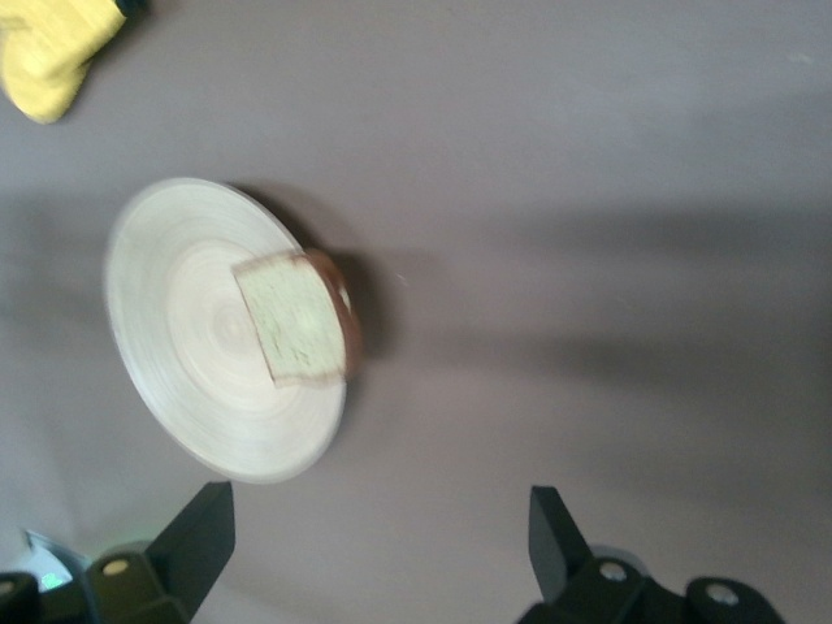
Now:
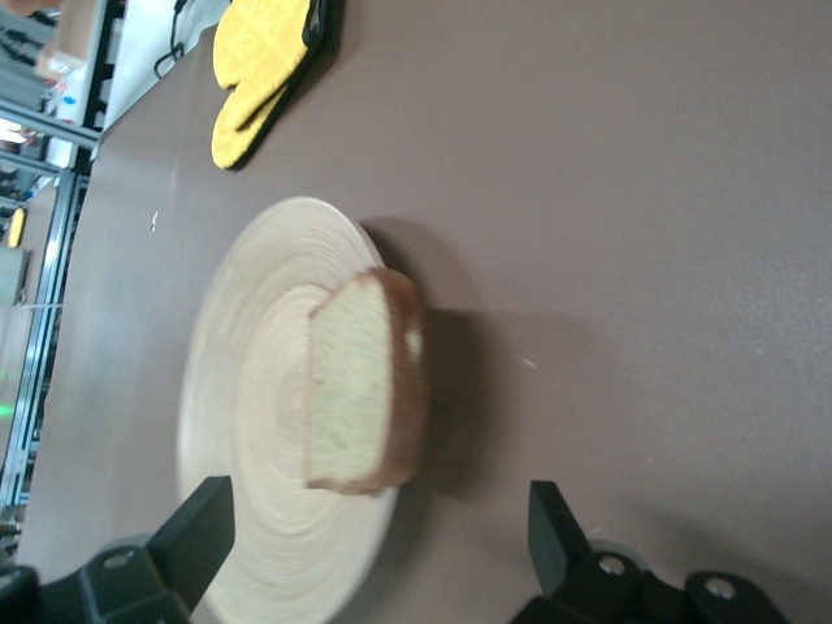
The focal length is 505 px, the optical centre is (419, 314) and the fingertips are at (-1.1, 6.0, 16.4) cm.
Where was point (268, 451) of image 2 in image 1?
[220, 364]
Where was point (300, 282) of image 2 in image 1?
[204, 238]
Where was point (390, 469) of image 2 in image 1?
[347, 364]
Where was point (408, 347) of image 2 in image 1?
[342, 299]
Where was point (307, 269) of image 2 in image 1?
[208, 229]
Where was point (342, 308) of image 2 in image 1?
[276, 274]
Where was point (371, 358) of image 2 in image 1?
[314, 306]
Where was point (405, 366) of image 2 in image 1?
[342, 310]
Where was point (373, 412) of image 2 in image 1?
[327, 336]
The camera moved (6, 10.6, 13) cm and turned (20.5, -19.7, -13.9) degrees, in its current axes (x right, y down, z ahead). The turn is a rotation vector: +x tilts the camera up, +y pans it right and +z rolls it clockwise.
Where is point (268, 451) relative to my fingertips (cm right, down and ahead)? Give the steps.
Match in image 1: (220, 364)
Lens distortion: small
With the camera's turn undone = (220, 364) rotated by (-20.5, 19.7, 13.9) degrees = (366, 519)
Disparity in x = 366 - 268 = 98 px
Pixels from centre = 366 - 419 = -53 px
Depth = (focal length × move right - pixels from centre × move ahead) / disparity = (505 × 6 - (-53) × 13) / 98 = (3030 - (-689)) / 98 = 3719 / 98 = 37.9 cm
Right of the camera = (x - centre x) × depth / focal length = (268 - 419) × 37.9 / 505 = -11.3 cm
Down from the camera = (y - centre y) × depth / focal length = (451 - 314) × 37.9 / 505 = 10.3 cm
From the fingertips = (right, down, depth) - fingertips = (-11.3, 10.3, 37.9) - (-1.1, 6.0, 16.4) = (-10.2, 4.3, 21.5) cm
Between the fingers? no
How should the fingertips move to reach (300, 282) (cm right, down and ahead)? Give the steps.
Match in image 1: (204, 238)
Lens distortion: small
With the camera's turn undone = (204, 238) rotated by (-20.5, 19.7, 13.9) degrees = (391, 394)
Disparity in y = 394 - 282 = 112 px
Pixels from centre = 394 - 314 = 80 px
Depth = (focal length × move down - pixels from centre × move ahead) / disparity = (505 × 10.6 - 80 × 13) / 112 = (5353 - 1040) / 112 = 4313 / 112 = 38.5 cm
Right of the camera = (x - centre x) × depth / focal length = (300 - 419) × 38.5 / 505 = -9.1 cm
Down from the camera = (y - centre y) × depth / focal length = (282 - 314) × 38.5 / 505 = -2.4 cm
From the fingertips = (right, down, depth) - fingertips = (-9.1, -2.4, 38.5) - (-1.1, 6.0, 16.4) = (-8.0, -8.4, 22.1) cm
Between the fingers? no
